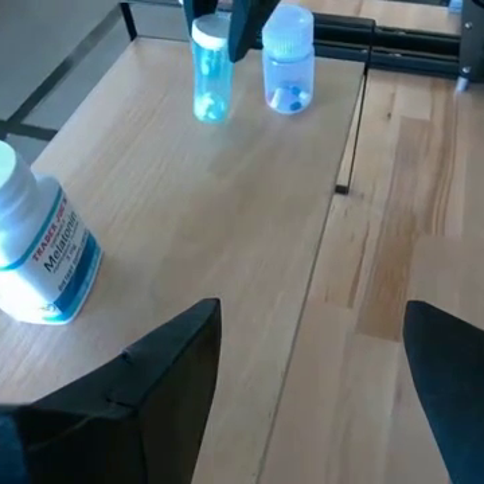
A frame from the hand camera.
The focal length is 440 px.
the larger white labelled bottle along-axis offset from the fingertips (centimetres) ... 6.2
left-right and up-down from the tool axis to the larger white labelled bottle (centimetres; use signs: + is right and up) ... (-11.9, +0.2)
